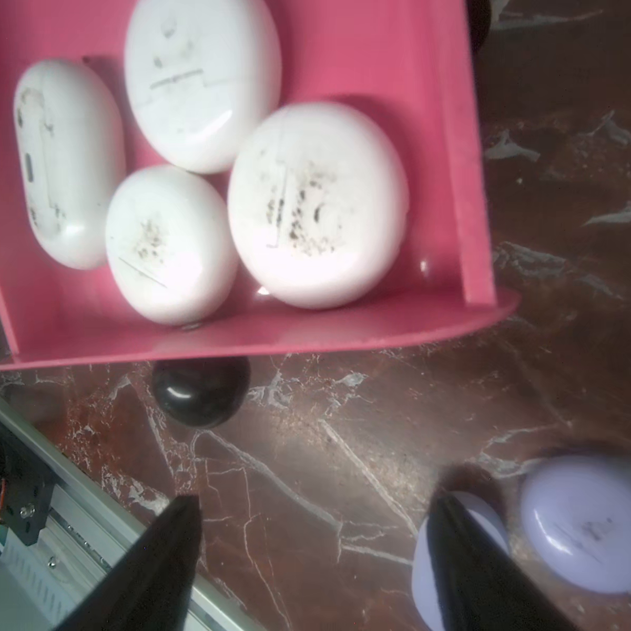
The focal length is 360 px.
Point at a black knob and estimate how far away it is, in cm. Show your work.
Pixel: (199, 388)
Edges: (154, 395), (247, 391)
Size in the image = sqrt((247 - 154)^2 + (395 - 391)^2) = 93 px
Real size: about 2.7 cm
Distance from the camera = focal length * real size / size in the image = 360 * 2.7 / 93 = 10.5 cm
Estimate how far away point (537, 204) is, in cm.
17.6
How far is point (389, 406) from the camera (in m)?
0.20
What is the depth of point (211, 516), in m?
0.26
